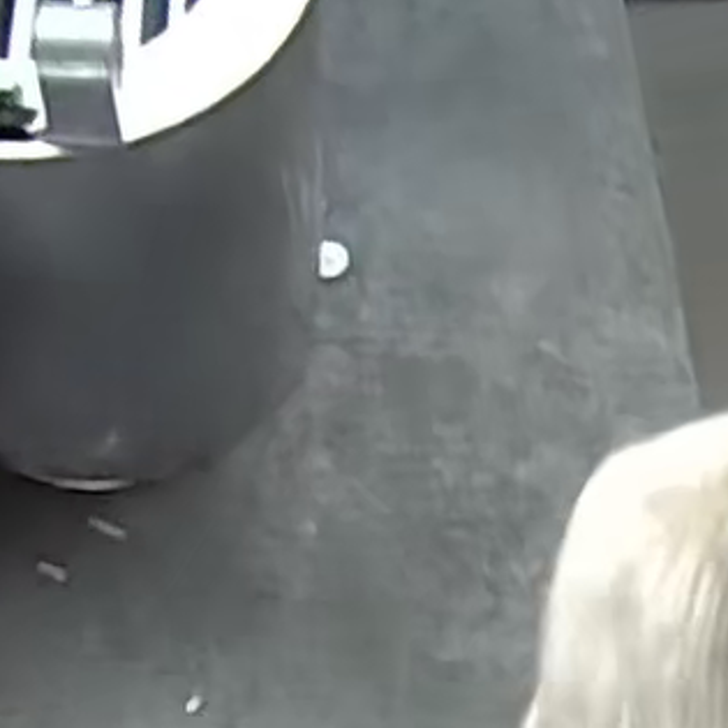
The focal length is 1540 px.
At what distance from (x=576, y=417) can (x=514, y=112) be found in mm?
79

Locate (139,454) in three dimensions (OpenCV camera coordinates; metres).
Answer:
(-0.046, 0.018, 0.314)

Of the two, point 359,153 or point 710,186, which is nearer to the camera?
point 359,153

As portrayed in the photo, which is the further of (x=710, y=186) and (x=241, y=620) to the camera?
(x=710, y=186)

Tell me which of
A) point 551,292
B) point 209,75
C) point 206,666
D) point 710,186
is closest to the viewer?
point 209,75

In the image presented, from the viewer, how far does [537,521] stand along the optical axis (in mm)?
311

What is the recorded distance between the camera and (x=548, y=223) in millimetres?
344

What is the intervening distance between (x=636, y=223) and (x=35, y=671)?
0.161 metres

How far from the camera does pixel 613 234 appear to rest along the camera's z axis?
1.124 ft

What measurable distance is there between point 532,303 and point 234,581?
3.54 inches

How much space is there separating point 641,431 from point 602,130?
0.253 feet

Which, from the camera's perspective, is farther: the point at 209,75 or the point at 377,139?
the point at 377,139

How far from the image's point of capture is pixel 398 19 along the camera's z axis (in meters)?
0.370

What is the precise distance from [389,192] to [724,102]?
0.871 meters

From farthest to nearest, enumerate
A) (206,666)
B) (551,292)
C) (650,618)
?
(551,292) → (206,666) → (650,618)

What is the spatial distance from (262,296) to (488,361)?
5.1cm

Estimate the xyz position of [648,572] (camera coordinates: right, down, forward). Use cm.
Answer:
(3.2, 2.3, 17.3)

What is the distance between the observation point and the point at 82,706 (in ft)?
0.948

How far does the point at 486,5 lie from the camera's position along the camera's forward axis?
376 millimetres

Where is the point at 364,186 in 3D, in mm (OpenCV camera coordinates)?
(0, -40, 349)

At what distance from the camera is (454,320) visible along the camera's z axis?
1.096 ft

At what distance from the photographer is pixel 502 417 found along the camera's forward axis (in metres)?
0.322

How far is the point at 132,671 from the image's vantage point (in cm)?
29.3
